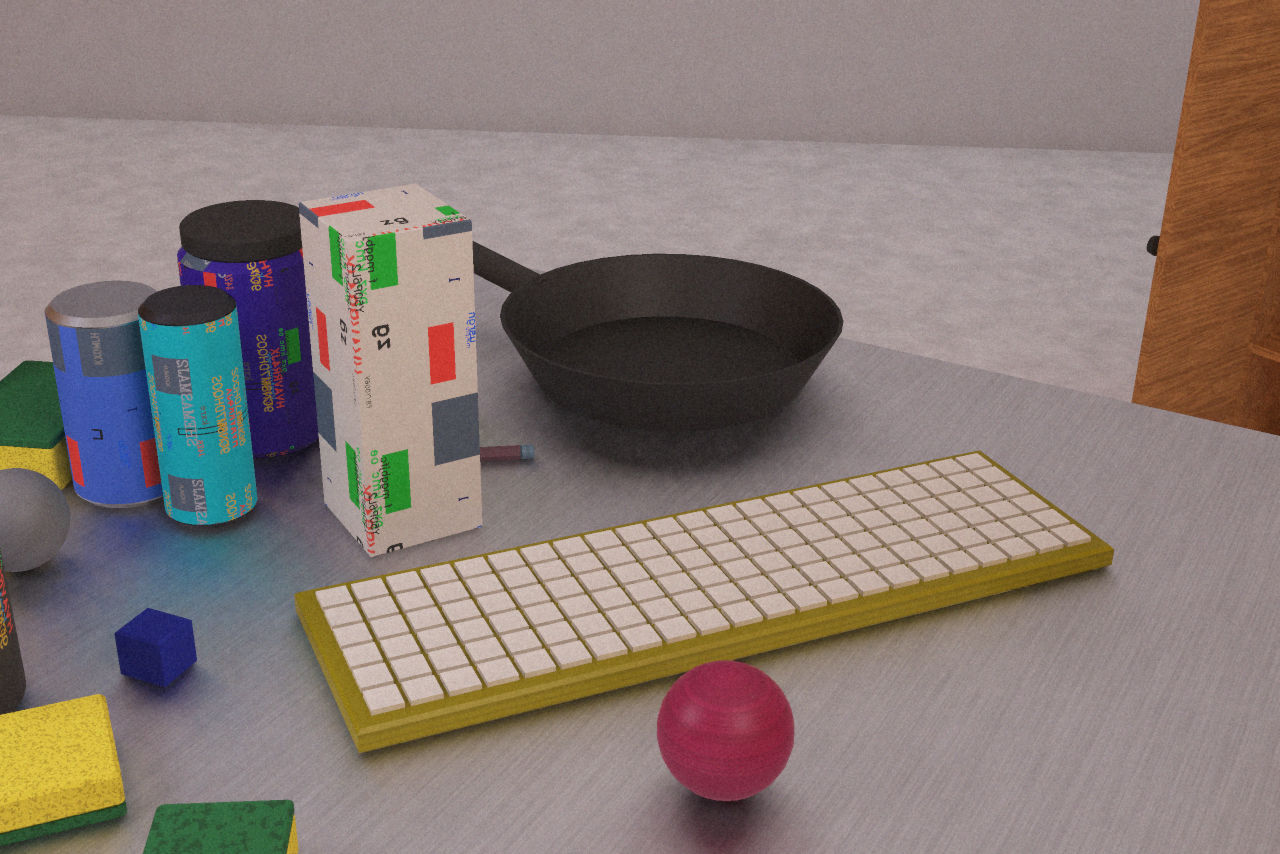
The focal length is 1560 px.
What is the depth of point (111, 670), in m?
0.78
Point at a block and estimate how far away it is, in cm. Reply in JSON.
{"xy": [156, 647], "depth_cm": 75.8}
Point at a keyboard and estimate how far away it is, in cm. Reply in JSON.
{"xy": [678, 593], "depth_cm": 82.5}
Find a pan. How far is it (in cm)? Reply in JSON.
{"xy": [665, 336], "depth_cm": 116.3}
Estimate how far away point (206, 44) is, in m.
3.90
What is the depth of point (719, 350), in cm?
114.1
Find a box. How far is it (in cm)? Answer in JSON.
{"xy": [394, 364], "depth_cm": 84.1}
